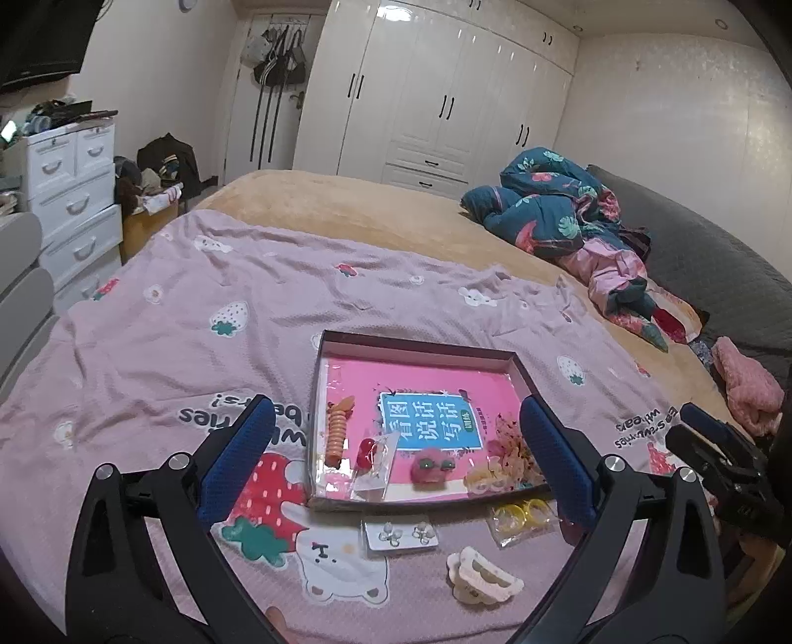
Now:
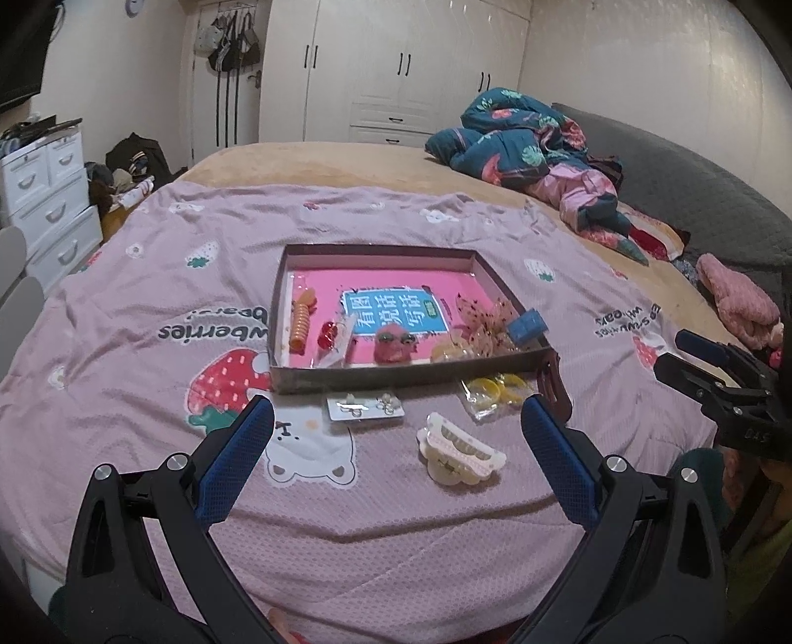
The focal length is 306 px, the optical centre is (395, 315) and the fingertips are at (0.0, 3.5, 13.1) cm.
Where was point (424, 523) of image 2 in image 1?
[446, 637]
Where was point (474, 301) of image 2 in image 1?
[513, 421]
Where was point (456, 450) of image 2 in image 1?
[482, 579]
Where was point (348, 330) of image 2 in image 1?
[389, 455]
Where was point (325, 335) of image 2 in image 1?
[365, 455]
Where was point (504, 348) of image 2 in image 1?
[533, 471]
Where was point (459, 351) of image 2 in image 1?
[493, 479]
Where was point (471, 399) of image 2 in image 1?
[499, 527]
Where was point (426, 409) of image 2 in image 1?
[457, 535]
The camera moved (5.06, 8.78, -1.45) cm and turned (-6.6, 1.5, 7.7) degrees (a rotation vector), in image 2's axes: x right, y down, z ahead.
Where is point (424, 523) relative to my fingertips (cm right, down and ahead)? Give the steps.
Same point in image 1: (446, 637)
Lens distortion: too large to triangulate
Estimated depth ≈ 18.8 cm
Right of the camera ≈ 2.2 cm
Down from the camera ≈ 15.4 cm
From the fingertips = (right, down, depth) - fingertips = (2.2, 15.4, 18.8) - (0.0, 3.5, 13.1) = (2.2, 11.9, 5.7) cm
Between the fingers? no
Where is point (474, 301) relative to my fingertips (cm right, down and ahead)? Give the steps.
Same point in image 1: (513, 421)
Lens distortion: too large to triangulate
Estimated depth ≈ 36.6 cm
Right of the camera ≈ 9.6 cm
Down from the camera ≈ -1.8 cm
From the fingertips = (right, down, depth) - fingertips = (9.6, -1.8, 36.6) - (0.0, 3.5, 13.1) = (9.6, -5.3, 23.5) cm
Between the fingers? no
